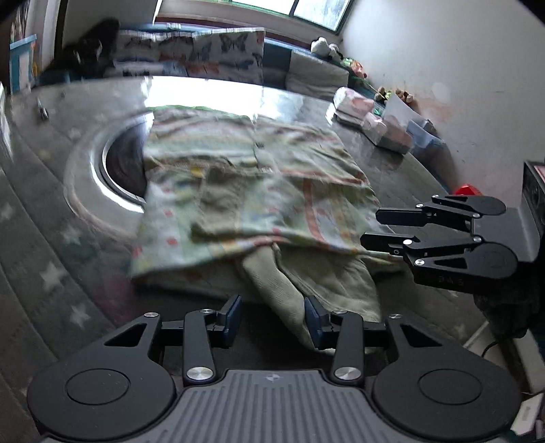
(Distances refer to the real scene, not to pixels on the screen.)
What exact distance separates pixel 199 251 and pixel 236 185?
98 mm

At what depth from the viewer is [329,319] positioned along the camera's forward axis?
4.16 inches

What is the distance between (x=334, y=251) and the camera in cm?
22.9

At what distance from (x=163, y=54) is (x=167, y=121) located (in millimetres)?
1562

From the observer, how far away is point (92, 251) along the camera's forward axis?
0.169m

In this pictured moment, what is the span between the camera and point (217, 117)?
379mm

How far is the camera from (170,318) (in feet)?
0.528

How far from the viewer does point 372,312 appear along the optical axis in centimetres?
19.9

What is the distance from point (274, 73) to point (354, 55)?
118.7cm

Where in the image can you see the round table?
[51, 245]

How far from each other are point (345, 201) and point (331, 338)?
23.3 centimetres

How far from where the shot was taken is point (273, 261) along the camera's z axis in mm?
187

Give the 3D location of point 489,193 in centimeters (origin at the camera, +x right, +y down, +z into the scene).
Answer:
(147.5, -31.8, 124.6)

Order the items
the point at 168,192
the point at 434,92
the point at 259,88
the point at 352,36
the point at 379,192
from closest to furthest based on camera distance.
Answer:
1. the point at 168,192
2. the point at 379,192
3. the point at 259,88
4. the point at 434,92
5. the point at 352,36

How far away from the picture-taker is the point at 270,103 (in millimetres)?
507

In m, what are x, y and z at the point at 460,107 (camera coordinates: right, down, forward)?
(1.390, -0.993, 1.324)

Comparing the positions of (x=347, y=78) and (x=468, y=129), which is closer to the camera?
(x=468, y=129)

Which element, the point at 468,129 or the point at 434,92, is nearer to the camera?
the point at 468,129
